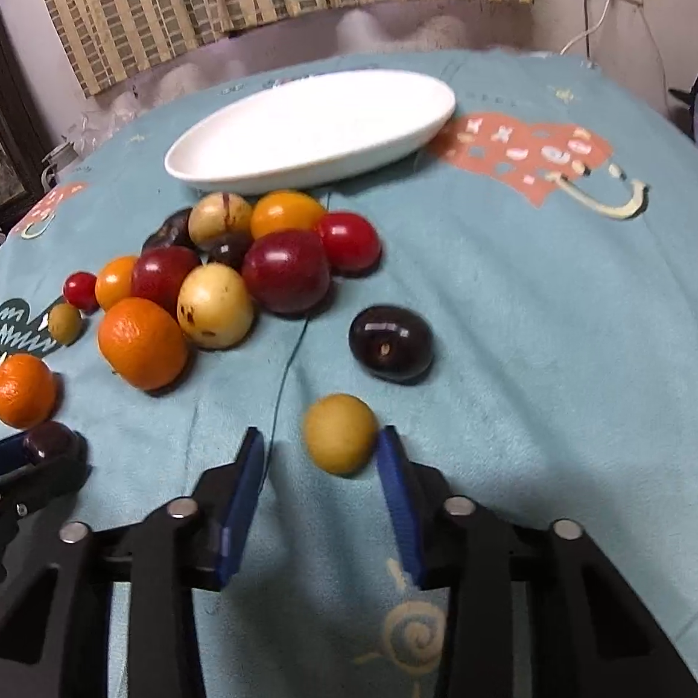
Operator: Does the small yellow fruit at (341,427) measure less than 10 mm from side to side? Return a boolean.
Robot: False
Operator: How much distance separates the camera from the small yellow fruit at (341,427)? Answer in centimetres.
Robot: 11.4 cm
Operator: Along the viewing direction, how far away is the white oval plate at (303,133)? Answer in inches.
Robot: 12.0 in
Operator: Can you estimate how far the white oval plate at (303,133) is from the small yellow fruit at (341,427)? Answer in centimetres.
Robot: 29.4 cm
